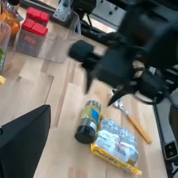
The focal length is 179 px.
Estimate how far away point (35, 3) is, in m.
0.670
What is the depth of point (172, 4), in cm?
26.2
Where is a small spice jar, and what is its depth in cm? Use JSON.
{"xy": [87, 121], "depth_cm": 41.6}
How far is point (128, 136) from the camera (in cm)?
45.2
